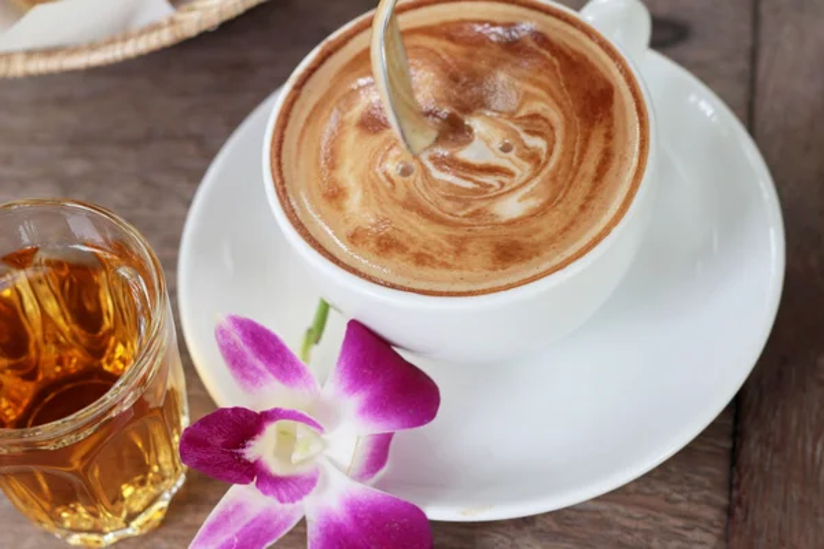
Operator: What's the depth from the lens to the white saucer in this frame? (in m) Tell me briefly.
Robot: Maybe 0.393 meters.
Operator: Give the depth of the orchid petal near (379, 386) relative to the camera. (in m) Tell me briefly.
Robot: The orchid petal near (379, 386) sits about 0.374 meters away.
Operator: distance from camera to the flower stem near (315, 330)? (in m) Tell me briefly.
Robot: It's roughly 0.403 meters from the lens.
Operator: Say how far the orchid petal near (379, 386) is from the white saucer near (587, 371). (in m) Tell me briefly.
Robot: approx 0.055 meters
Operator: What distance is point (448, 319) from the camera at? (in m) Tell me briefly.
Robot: It's about 0.360 meters away.
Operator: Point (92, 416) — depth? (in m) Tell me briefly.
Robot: It's 0.350 meters away.
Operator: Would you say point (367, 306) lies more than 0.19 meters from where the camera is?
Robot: Yes
